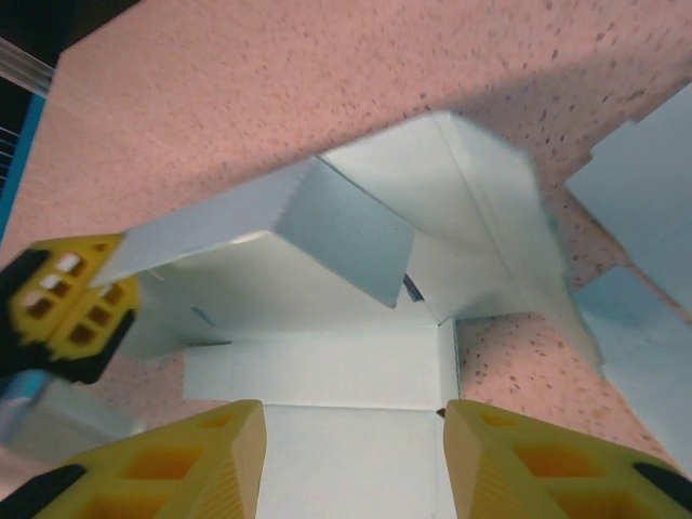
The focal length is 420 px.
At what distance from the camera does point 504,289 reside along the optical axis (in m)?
0.18

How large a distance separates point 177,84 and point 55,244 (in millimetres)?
293

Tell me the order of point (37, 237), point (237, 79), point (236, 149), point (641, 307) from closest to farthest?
point (641, 307)
point (236, 149)
point (237, 79)
point (37, 237)

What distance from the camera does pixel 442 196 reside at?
0.461 ft

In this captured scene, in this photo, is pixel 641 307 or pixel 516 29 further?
pixel 516 29

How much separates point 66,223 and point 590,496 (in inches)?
21.58

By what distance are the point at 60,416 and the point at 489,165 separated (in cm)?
14.4

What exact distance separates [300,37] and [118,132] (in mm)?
252

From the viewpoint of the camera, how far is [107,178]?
446 mm

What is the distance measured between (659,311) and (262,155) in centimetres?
26.3

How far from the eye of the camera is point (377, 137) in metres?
0.13

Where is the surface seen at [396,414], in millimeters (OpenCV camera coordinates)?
(24, 75, 209)

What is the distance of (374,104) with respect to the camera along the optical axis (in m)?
0.27

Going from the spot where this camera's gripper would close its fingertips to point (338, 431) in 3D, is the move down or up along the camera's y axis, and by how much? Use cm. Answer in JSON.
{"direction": "down", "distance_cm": 5.4}

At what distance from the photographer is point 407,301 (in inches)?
7.68

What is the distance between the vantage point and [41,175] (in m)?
0.55

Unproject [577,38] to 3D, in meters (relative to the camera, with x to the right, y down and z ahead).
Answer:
(0.116, -0.114, 0.211)

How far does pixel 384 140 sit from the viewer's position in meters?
0.13

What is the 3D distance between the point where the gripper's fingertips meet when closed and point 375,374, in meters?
0.13

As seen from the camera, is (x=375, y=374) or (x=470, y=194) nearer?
(x=470, y=194)

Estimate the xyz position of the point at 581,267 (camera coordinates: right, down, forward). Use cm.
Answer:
(10.2, 0.2, 18.4)

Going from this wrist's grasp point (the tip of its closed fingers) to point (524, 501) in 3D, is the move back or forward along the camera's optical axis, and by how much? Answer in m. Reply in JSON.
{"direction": "back", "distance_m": 0.039}

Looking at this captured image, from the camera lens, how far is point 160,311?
25.4 centimetres

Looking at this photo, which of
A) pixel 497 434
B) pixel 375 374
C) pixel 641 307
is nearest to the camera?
pixel 497 434

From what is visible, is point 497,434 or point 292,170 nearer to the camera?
point 497,434

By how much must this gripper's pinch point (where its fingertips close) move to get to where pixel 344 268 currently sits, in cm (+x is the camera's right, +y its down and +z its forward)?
(-0.2, -3.3, 4.0)

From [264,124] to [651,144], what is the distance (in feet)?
0.83
